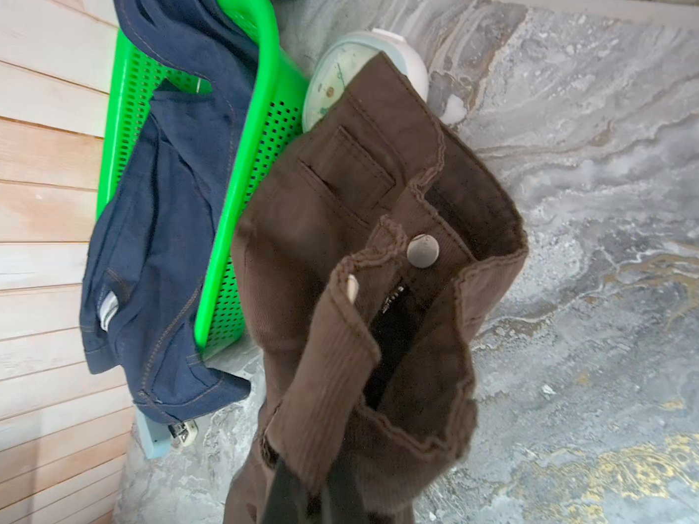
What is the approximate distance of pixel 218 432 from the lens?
0.452 meters

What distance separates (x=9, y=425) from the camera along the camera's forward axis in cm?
45.6

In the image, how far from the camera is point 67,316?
0.447 m

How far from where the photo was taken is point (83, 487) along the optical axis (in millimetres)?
627

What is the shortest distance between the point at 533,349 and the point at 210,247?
0.301 m

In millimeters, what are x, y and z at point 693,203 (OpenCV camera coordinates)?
(178, -29, 201)

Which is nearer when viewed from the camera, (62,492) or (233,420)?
(233,420)

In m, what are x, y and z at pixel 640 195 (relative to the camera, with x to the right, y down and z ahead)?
(0.161, -0.035, 0.211)

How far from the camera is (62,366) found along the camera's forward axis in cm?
47.8

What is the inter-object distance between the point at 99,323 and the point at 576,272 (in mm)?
522

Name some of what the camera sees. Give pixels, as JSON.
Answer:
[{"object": "button", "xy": [424, 250]}]

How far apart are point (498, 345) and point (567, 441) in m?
0.065

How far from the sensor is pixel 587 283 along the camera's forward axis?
22.6cm

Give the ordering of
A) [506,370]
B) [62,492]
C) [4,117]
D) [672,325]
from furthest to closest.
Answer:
1. [62,492]
2. [4,117]
3. [506,370]
4. [672,325]

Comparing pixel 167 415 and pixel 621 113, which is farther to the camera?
pixel 167 415

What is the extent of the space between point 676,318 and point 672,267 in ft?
0.085

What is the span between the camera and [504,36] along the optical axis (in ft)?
0.782

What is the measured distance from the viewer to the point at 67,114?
34.3cm
